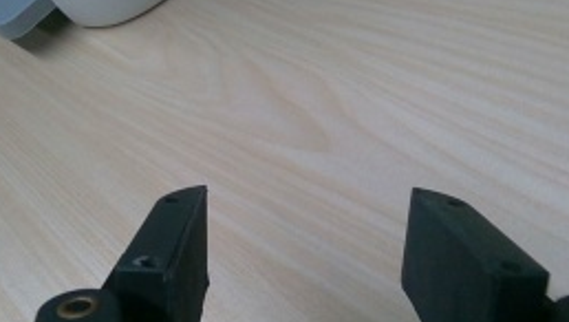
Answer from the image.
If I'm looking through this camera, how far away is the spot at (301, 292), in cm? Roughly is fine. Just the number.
17
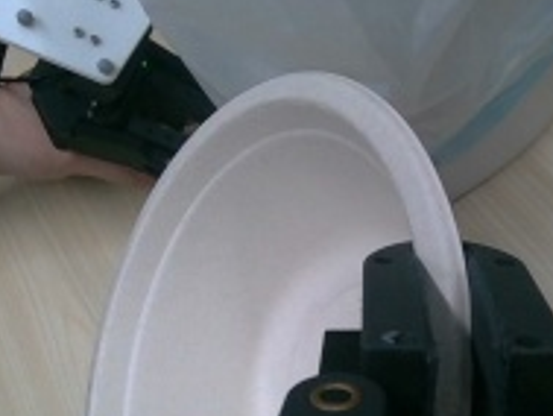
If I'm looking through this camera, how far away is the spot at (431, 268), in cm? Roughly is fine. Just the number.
9
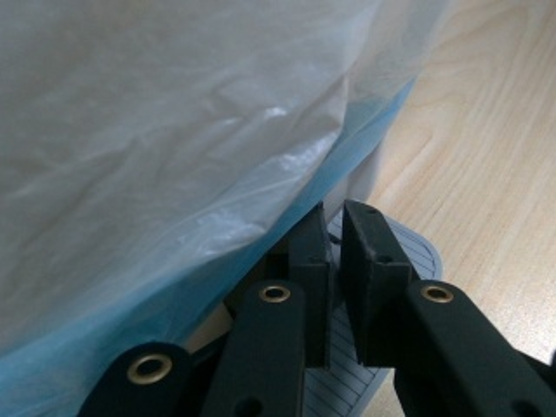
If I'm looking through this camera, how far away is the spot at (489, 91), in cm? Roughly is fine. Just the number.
17
